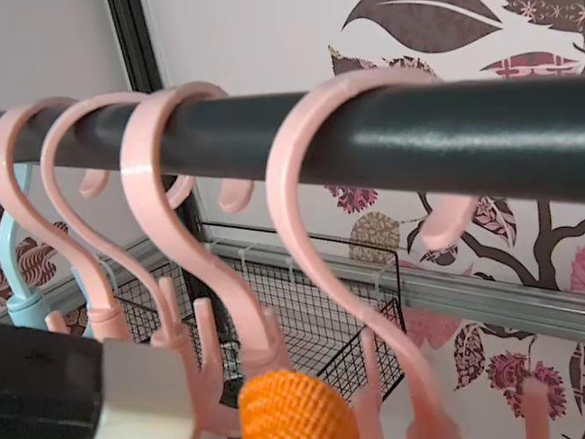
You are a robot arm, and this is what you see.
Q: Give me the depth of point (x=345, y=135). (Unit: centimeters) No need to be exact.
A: 10 centimeters.
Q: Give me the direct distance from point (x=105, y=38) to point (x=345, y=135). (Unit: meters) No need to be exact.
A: 0.75 meters.
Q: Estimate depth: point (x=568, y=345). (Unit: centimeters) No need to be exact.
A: 56 centimeters.
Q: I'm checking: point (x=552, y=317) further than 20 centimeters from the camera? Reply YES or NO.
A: YES.
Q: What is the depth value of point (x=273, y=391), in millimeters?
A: 92 millimeters.
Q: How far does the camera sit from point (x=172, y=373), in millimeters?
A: 143 millimeters.
